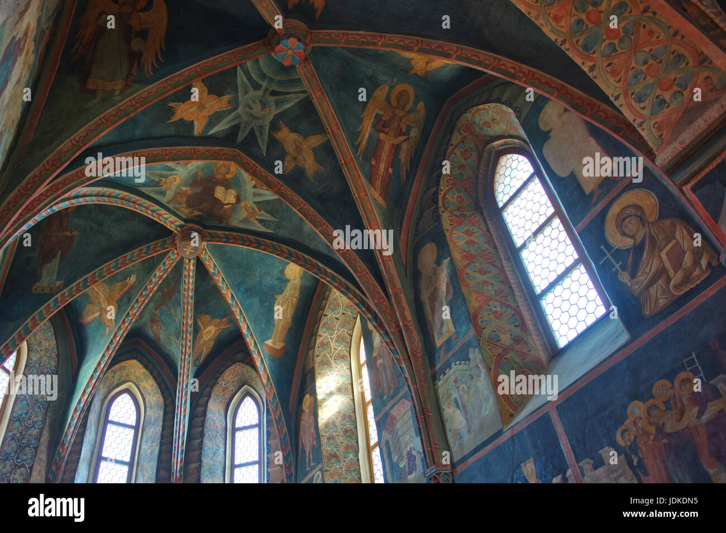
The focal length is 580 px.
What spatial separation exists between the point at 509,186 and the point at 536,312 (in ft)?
7.50

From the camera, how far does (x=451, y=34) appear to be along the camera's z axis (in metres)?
8.66

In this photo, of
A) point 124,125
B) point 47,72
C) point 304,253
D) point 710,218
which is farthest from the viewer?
point 304,253

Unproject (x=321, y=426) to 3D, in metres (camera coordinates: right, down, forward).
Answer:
(-0.96, 3.68, 13.27)

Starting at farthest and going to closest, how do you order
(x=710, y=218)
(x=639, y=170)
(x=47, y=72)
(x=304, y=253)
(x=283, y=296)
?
1. (x=283, y=296)
2. (x=304, y=253)
3. (x=47, y=72)
4. (x=639, y=170)
5. (x=710, y=218)

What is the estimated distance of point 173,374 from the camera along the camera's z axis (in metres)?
15.9

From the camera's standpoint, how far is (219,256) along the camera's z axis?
14094 mm

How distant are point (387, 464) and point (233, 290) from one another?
19.1 ft

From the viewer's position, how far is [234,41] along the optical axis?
9656 millimetres

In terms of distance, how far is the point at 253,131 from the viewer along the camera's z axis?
37.3ft

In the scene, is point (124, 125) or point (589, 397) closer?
point (589, 397)

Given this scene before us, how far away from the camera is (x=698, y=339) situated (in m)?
5.71

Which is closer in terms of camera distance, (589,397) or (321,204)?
(589,397)

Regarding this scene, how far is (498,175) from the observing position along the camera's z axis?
10.2 metres

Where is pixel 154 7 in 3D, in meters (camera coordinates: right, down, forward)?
(-3.31, -4.11, 9.13)

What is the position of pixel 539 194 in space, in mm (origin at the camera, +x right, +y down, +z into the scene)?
(2830, -1158, 9211)

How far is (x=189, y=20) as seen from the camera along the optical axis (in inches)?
369

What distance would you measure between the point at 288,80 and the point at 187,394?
8.35 metres

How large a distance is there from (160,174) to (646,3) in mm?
9046

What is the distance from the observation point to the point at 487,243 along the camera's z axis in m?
10.0

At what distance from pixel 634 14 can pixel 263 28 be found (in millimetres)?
5915

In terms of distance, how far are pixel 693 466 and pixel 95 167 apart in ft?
31.4

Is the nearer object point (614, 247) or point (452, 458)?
point (614, 247)
